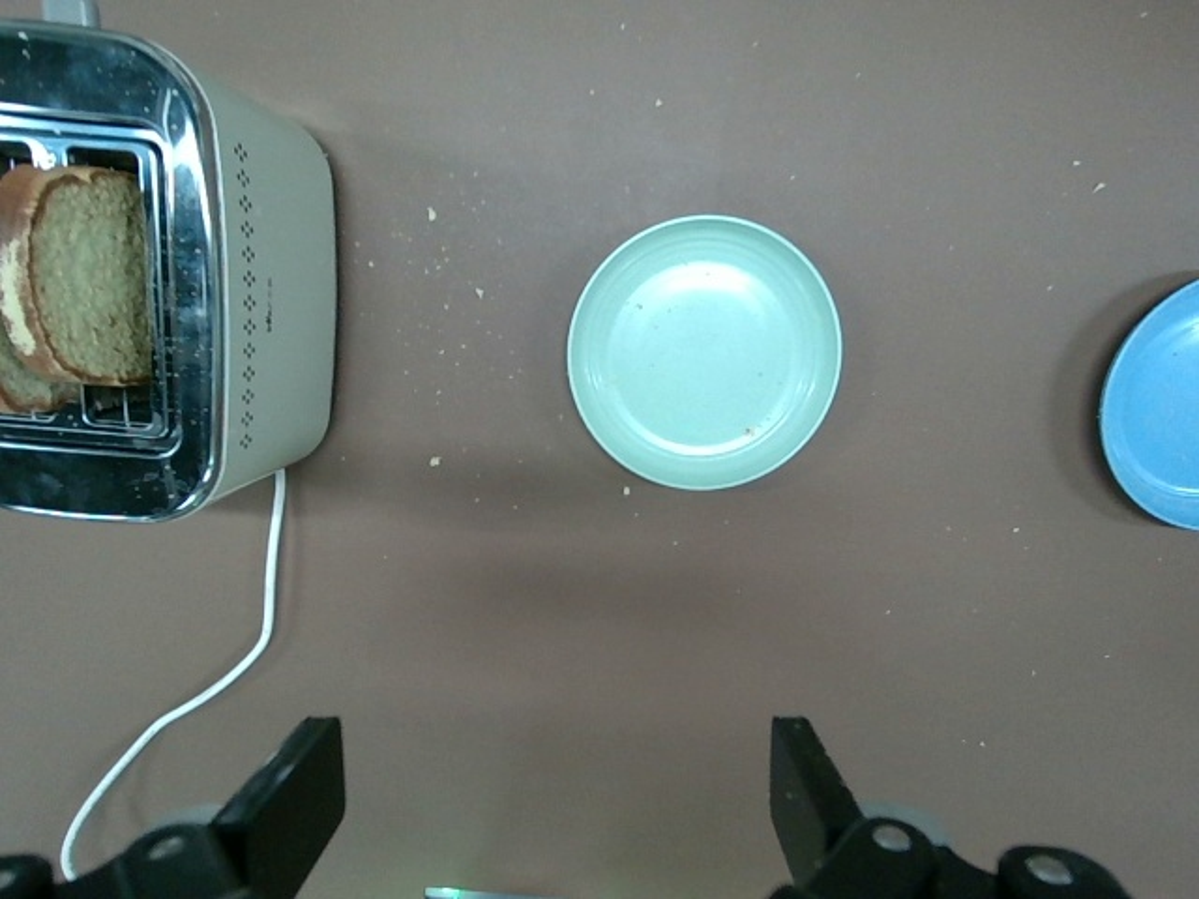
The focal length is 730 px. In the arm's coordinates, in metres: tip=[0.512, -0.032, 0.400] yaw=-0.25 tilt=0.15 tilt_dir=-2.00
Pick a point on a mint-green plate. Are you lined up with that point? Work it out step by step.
Mint-green plate: pixel (705, 328)
Where the gripper would land: (606, 418)
Error right in the image ≈ 0.075 m
Error up in the image ≈ 0.065 m
Image right, in the arm's axes = (cos(yaw), sin(yaw)) = (cos(-0.25), sin(-0.25)) = (0.969, -0.247)
Image up, in the arm's axes = (-sin(yaw), cos(yaw)) = (0.247, 0.969)
Move = error right × image right + error up × image up = 0.075 × (0.969, -0.247) + 0.065 × (0.247, 0.969) = (0.089, 0.044) m
New position = tip + move = (0.512, -0.032) + (0.089, 0.044) = (0.601, 0.012) m
Distance to move = √(0.089² + 0.044²) = 0.099 m
Lined up (within 0.02 m)? 0.099 ≥ 0.02, so no
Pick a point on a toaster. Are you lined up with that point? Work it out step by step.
Toaster: pixel (235, 178)
Where the gripper would land: (606, 418)
Error right in the image ≈ -0.191 m
Error up in the image ≈ 0.157 m
Image right, in the arm's axes = (cos(yaw), sin(yaw)) = (cos(-0.25), sin(-0.25)) = (0.969, -0.247)
Image up, in the arm's axes = (-sin(yaw), cos(yaw)) = (0.247, 0.969)
Move = error right × image right + error up × image up = -0.191 × (0.969, -0.247) + 0.157 × (0.247, 0.969) = (-0.146, 0.199) m
New position = tip + move = (0.512, -0.032) + (-0.146, 0.199) = (0.366, 0.167) m
Distance to move = √((-0.146)² + 0.199²) = 0.247 m
Lined up (within 0.02 m)? 0.247 ≥ 0.02, so no
